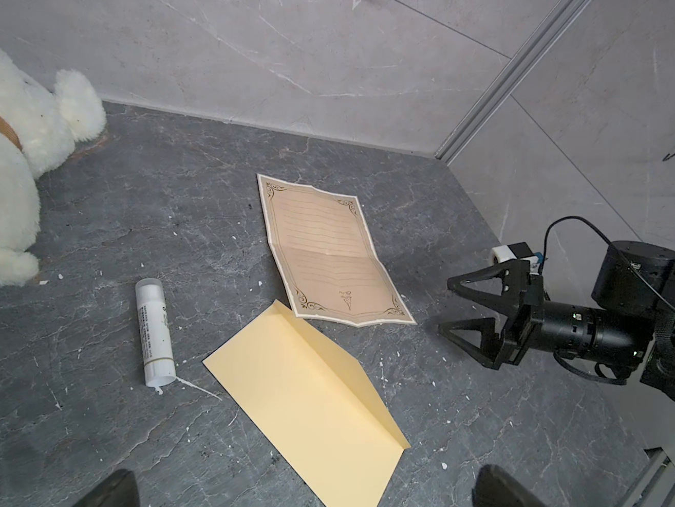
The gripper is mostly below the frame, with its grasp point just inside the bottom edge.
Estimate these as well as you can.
Q: By how much should the gripper move forward to bring its tips level with the envelope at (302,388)?
A. 9.2 inches
B. 5.2 inches
C. 2.9 inches
A: A
Q: Operator check: the white glue stick left or right of TCP?
A. right
B. left
A: B
Q: What depth would a depth sensor at the camera report for the white glue stick?
A. 27.9 inches
B. 60.6 inches
C. 5.9 inches
D. 12.8 inches
A: D
